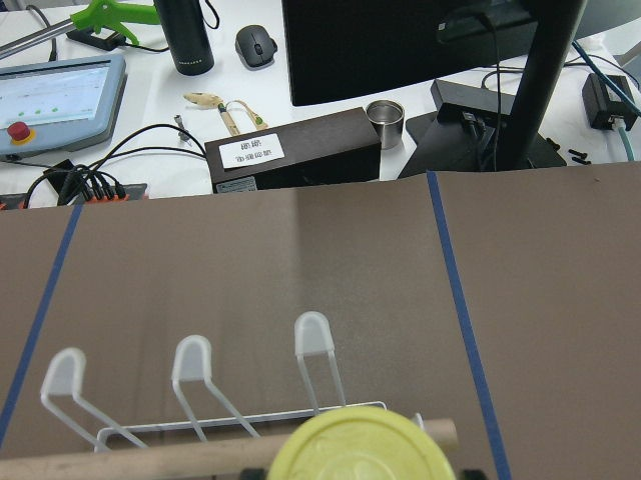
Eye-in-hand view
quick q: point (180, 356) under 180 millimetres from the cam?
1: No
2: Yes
1
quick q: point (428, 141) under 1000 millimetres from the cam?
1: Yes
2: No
1
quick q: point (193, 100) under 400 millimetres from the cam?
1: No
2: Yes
1
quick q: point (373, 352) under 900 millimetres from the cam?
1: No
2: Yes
2
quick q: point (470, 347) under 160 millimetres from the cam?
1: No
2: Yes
1
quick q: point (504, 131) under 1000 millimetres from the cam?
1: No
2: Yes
2
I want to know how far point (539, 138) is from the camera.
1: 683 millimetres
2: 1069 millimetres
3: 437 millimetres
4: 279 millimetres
1
